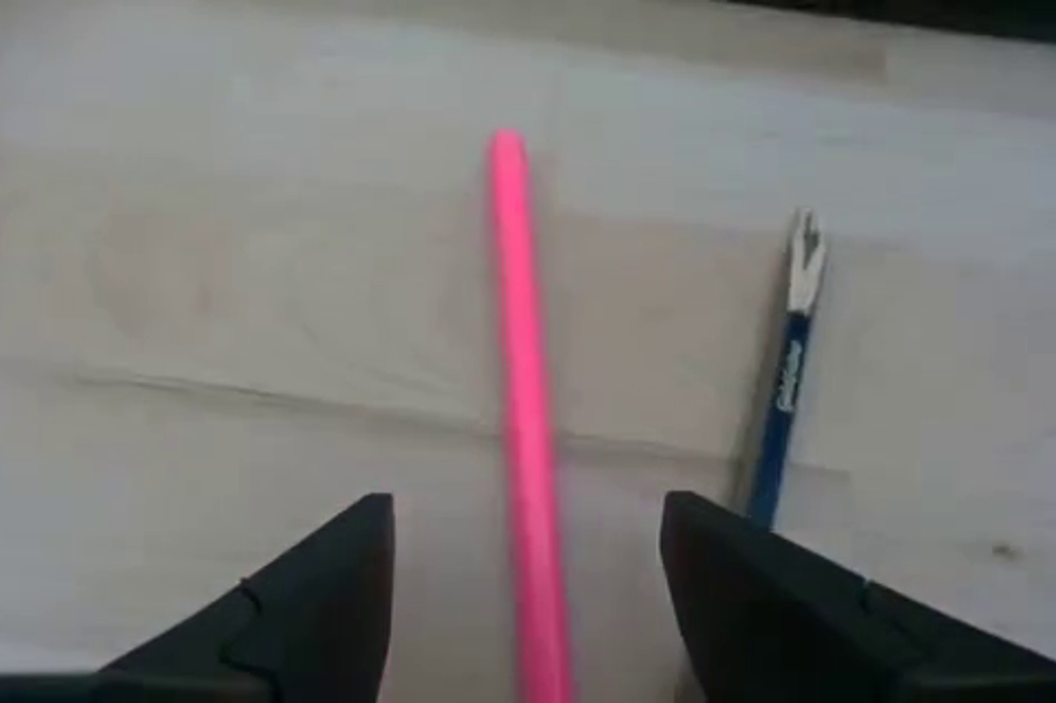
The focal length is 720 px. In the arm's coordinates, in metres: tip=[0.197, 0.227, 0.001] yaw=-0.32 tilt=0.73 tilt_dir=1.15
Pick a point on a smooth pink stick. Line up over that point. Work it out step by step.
Smooth pink stick: pixel (524, 421)
Where the gripper would land: (519, 546)
Gap right in the picture ~ 0.002 m
Gap up in the picture ~ 0.024 m
Picture right, in the arm's axes = (cos(yaw), sin(yaw)) = (cos(-0.32), sin(-0.32)) = (0.949, -0.315)
Picture up, in the arm's axes = (-sin(yaw), cos(yaw)) = (0.315, 0.949)
Move = gap right * picture right + gap up * picture up = 0.002 * (0.949, -0.315) + 0.024 * (0.315, 0.949) = (0.009, 0.022) m
Target = tip + move = (0.197, 0.227) + (0.009, 0.022) = (0.206, 0.249) m
Length of the move = sqrt(0.009**2 + 0.022**2) = 0.024 m
Lined up before moving (within 0.02 m)? 0.024 >= 0.02, so no
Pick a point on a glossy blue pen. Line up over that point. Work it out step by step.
Glossy blue pen: pixel (783, 399)
Where the gripper would land: (519, 546)
Gap right in the picture ~ 0.052 m
Gap up in the picture ~ 0.029 m
Picture right, in the arm's axes = (cos(yaw), sin(yaw)) = (cos(-0.32), sin(-0.32)) = (0.949, -0.315)
Picture up, in the arm's axes = (-sin(yaw), cos(yaw)) = (0.315, 0.949)
Move = gap right * picture right + gap up * picture up = 0.052 * (0.949, -0.315) + 0.029 * (0.315, 0.949) = (0.058, 0.011) m
Target = tip + move = (0.197, 0.227) + (0.058, 0.011) = (0.255, 0.238) m
Length of the move = sqrt(0.058**2 + 0.011**2) = 0.059 m
Lined up before moving (within 0.02 m)? 0.059 >= 0.02, so no
